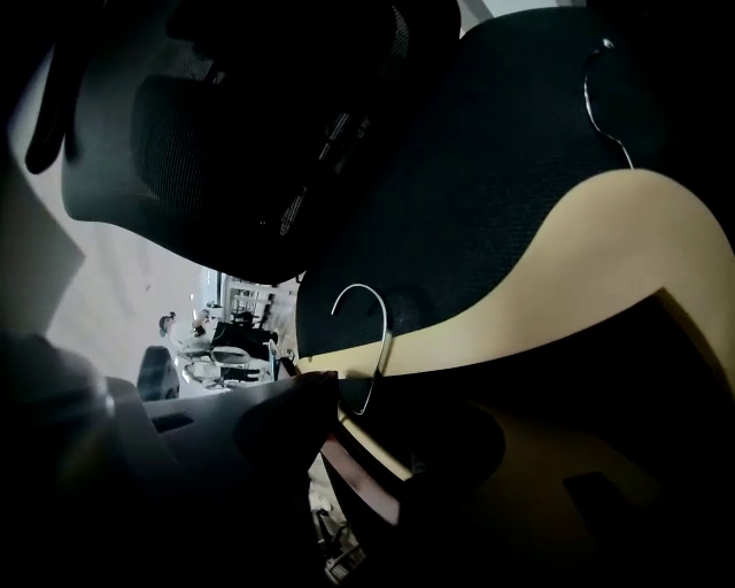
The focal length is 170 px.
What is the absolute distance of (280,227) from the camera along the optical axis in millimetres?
203

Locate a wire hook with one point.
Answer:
[385,319]

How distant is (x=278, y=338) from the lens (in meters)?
2.298
